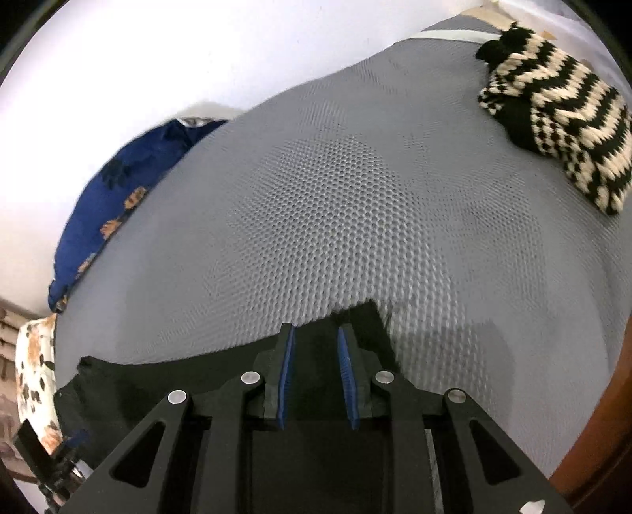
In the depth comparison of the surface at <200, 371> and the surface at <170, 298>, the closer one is the surface at <200, 371>.
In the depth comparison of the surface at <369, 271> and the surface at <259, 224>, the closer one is the surface at <369, 271>.
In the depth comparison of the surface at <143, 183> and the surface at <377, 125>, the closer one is the surface at <377, 125>.
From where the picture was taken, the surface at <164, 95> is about 28.7 centimeters away.
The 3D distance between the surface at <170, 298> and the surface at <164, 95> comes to 35.8 centimeters.
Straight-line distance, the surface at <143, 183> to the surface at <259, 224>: 30.2 centimeters.
